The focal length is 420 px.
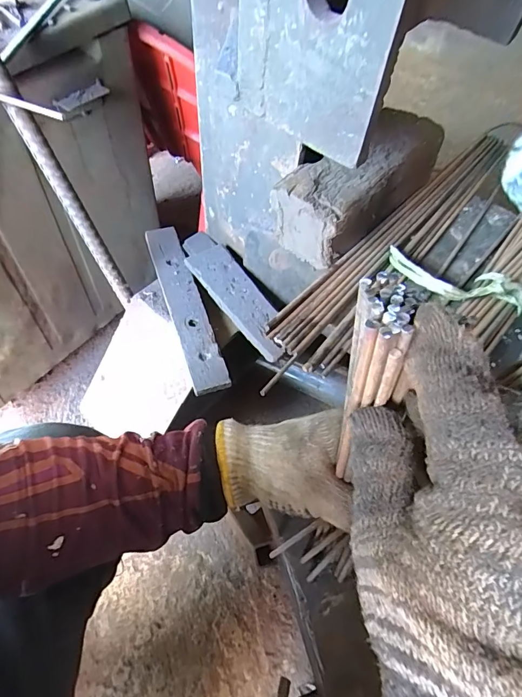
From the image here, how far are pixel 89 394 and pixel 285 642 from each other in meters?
0.474

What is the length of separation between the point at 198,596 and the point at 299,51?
2.245 feet

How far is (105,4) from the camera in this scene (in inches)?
21.09

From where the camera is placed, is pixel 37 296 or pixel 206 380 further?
pixel 37 296

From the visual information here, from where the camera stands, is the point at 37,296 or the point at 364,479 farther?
the point at 37,296

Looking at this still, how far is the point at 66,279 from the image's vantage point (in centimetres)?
69.6

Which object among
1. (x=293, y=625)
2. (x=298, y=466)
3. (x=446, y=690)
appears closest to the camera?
(x=446, y=690)

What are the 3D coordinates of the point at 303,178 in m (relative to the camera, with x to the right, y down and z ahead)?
(0.045, -0.178, 0.444)

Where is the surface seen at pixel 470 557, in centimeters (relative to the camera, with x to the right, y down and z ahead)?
(7.2, 7.2, 14.5)

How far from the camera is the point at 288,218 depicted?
0.454m

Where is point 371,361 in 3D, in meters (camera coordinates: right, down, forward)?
(0.050, 0.006, 0.193)

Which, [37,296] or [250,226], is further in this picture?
[37,296]

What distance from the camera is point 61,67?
516 millimetres

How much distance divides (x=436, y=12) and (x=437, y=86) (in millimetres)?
1252

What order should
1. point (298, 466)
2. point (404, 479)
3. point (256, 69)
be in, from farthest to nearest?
point (256, 69), point (298, 466), point (404, 479)

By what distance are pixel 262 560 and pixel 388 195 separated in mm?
422

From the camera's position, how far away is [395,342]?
0.603 feet

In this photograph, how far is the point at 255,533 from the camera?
455mm

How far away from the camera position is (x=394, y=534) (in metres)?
0.170

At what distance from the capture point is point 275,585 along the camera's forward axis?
65.2cm

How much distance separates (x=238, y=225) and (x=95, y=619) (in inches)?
24.02

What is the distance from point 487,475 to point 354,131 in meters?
0.253

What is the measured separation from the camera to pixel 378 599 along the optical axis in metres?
0.171
